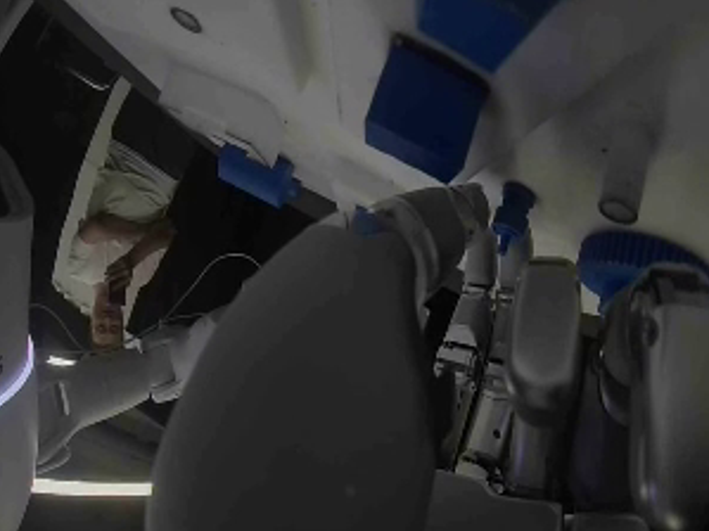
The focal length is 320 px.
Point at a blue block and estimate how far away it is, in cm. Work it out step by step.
Position in the image: (423, 112)
Edge pixels: (376, 93), (474, 130)
Span in the image = √((474 − 376)² + (130 − 93)²) = 105 px
Real span ≈ 2.1 cm
Depth = focal length × real span / span in the image = 320 × 2.1 / 105 = 6.4 cm
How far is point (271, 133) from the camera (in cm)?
16.8
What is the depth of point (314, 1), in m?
0.071
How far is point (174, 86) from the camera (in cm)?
14.5
